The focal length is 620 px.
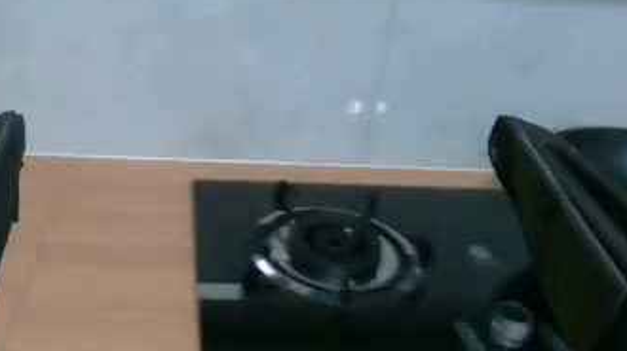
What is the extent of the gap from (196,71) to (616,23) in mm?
653

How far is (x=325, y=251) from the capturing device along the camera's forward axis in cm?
77.2

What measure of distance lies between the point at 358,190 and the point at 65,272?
0.432 metres

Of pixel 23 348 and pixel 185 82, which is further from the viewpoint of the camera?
pixel 185 82

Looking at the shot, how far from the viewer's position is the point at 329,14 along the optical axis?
0.939 meters

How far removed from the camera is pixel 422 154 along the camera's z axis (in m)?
1.097

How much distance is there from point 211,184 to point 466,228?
349 mm

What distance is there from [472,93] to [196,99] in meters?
0.446

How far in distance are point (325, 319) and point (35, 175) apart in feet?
1.476

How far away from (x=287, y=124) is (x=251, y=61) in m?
0.124

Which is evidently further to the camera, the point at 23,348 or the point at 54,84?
the point at 54,84

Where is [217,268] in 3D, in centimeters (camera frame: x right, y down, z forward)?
(-11.3, 10.7, 71.7)

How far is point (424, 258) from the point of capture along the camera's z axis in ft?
2.640

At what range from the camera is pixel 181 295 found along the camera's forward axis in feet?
2.200

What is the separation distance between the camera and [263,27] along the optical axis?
929 mm

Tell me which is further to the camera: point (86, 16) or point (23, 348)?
point (86, 16)

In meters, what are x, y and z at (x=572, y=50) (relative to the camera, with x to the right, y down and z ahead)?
(0.402, -0.200, 1.053)

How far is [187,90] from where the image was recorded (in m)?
0.950

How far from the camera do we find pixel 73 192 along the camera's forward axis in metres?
0.813

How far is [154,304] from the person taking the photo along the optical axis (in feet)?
2.131

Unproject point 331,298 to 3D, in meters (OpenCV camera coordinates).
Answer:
(0.016, 0.136, 0.709)
